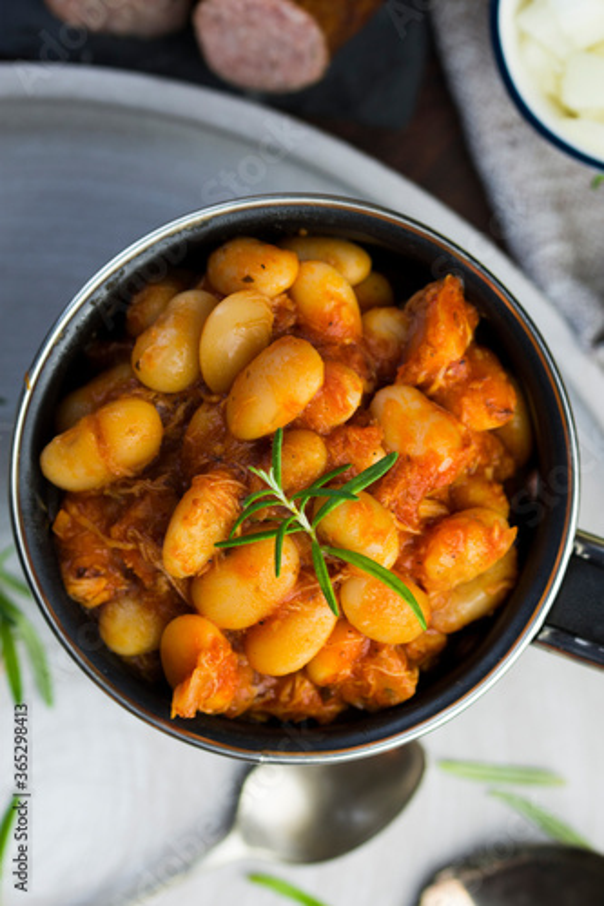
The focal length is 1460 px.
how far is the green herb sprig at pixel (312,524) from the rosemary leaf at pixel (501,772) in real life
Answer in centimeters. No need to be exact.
13 cm
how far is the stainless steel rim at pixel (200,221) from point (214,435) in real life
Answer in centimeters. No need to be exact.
5 cm
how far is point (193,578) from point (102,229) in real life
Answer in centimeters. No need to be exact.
13 cm
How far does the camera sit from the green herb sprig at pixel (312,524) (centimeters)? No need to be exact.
32 cm
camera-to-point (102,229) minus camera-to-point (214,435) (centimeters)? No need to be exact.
8 cm
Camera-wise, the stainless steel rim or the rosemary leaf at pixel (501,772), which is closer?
the stainless steel rim
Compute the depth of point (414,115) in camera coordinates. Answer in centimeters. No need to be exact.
44 cm
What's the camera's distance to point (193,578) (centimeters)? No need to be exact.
33 cm
